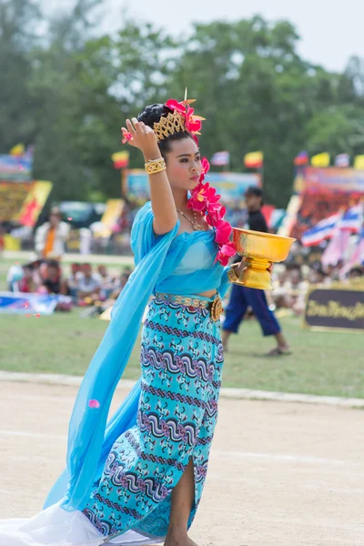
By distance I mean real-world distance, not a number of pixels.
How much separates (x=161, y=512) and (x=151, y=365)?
25.1 inches

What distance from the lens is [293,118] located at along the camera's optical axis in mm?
63656

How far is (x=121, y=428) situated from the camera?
4.14m

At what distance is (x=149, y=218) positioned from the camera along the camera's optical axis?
3.94 m

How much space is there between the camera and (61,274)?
56.0 ft

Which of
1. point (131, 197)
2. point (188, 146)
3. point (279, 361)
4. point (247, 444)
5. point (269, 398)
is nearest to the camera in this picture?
point (188, 146)

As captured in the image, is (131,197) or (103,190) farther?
(103,190)

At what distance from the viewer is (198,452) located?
399cm

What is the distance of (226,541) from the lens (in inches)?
168

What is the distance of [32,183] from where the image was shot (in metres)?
48.3

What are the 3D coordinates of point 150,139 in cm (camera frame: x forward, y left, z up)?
(375, 12, 52)

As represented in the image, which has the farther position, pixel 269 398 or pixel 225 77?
pixel 225 77

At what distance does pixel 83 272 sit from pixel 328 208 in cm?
2131

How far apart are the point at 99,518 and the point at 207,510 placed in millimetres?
975

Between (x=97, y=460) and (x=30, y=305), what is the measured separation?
40.7 ft

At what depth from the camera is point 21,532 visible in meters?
3.93

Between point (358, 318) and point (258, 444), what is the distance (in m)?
8.75

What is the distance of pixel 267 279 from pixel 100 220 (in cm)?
5025

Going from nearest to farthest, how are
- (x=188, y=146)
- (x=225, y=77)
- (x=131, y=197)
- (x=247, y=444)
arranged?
(x=188, y=146) → (x=247, y=444) → (x=131, y=197) → (x=225, y=77)

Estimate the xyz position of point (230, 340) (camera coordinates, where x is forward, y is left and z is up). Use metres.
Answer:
(13.00, -0.66, -0.92)

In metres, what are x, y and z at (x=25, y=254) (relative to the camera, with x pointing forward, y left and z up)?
(40.91, 6.67, 0.80)

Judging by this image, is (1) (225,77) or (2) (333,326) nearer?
(2) (333,326)

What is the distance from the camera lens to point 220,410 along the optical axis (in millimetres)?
7609
